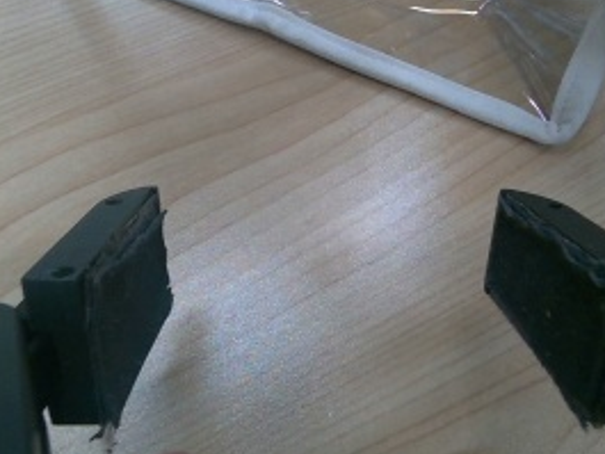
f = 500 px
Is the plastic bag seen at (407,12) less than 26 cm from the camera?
yes
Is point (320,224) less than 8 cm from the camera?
no
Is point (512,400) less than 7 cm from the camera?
no
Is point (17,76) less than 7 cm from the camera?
no
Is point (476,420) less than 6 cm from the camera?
no
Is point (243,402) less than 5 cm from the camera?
no
